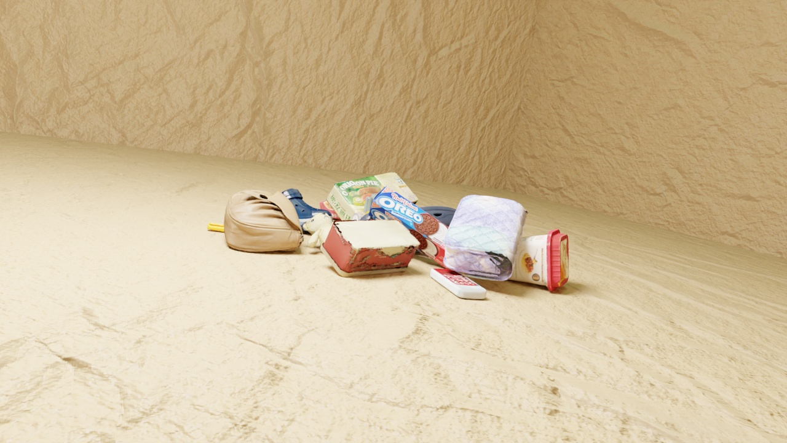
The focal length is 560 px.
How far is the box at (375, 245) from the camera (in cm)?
102.2
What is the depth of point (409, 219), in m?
1.129
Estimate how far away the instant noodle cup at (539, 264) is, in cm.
113.6
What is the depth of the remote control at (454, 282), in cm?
100.8
